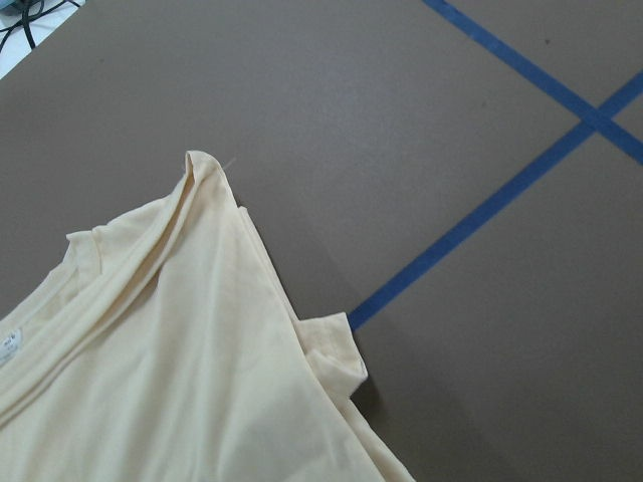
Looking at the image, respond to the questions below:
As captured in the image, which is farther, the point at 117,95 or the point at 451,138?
the point at 117,95

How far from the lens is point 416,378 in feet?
0.810

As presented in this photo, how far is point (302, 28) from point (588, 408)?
305 mm

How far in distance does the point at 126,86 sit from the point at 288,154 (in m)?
0.171

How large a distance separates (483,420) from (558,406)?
36 millimetres

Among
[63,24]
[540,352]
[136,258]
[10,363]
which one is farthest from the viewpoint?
[63,24]

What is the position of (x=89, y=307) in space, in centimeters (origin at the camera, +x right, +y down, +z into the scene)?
(-16.1, 4.7, 32.0)

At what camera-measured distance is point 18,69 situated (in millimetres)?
439

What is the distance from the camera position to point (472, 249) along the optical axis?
260mm

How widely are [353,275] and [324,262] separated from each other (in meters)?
0.020

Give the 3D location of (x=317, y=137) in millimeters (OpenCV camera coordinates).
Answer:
(-3, -69, 314)

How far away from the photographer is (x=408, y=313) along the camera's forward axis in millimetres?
259

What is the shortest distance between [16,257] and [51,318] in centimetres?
7.0

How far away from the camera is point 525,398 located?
0.230 metres

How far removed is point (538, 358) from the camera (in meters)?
0.233

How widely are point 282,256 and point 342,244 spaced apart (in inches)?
1.54

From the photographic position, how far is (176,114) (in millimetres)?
360

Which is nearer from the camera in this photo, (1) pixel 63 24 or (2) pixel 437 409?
(2) pixel 437 409

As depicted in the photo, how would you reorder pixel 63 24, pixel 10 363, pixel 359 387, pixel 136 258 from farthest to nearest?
pixel 63 24 → pixel 10 363 → pixel 136 258 → pixel 359 387

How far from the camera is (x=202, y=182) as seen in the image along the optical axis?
303 millimetres

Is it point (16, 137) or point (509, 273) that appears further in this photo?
point (16, 137)

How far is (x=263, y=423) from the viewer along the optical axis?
249mm

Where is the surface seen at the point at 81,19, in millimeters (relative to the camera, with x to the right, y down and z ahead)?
(-225, -206, 432)
